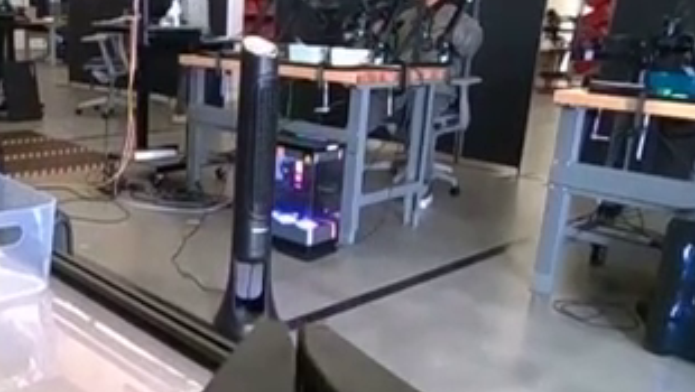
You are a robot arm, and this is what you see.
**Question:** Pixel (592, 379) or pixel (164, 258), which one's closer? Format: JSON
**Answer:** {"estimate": "pixel (592, 379)"}

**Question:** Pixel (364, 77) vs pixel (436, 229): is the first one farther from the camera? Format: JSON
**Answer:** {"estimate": false}

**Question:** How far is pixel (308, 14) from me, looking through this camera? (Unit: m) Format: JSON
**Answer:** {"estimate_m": 3.50}

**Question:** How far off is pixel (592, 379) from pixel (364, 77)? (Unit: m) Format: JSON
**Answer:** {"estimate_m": 1.46}

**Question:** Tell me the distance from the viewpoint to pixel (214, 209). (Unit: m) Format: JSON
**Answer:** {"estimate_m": 3.99}

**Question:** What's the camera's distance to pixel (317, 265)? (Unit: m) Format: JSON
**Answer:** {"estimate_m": 3.25}

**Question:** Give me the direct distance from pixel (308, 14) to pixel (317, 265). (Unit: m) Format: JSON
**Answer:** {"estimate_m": 1.19}

